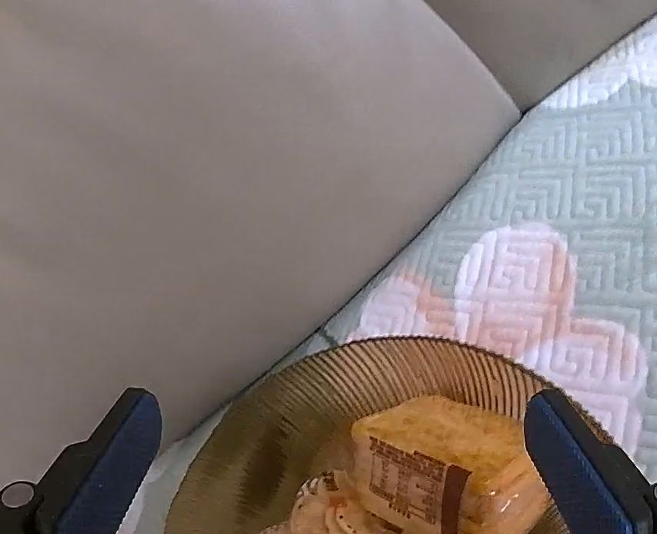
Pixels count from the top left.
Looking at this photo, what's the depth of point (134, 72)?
That's 0.283 metres.
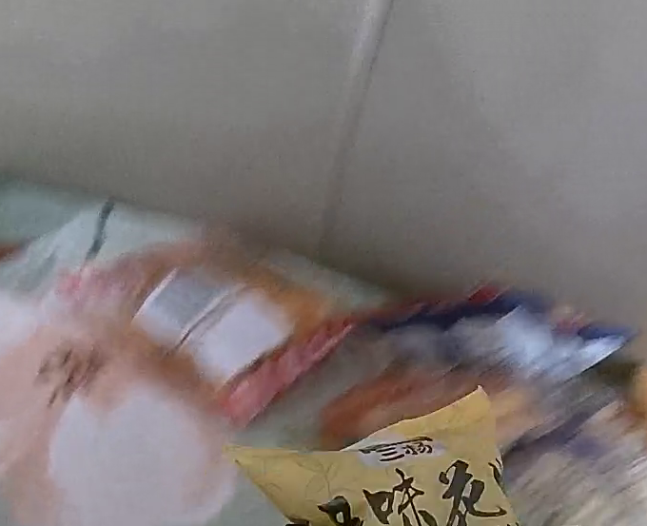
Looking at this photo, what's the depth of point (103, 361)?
That's 0.268 metres.
